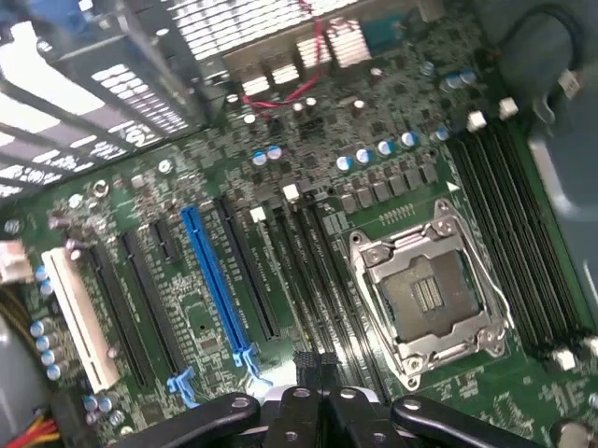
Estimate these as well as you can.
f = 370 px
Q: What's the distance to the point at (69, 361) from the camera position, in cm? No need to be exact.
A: Approximately 22 cm.
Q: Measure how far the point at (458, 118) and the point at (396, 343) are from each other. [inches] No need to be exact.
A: Approximately 5 in.
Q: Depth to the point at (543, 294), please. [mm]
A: Approximately 221 mm.
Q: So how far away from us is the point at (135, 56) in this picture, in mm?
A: Approximately 128 mm.
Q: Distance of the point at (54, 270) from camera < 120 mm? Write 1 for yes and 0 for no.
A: 0
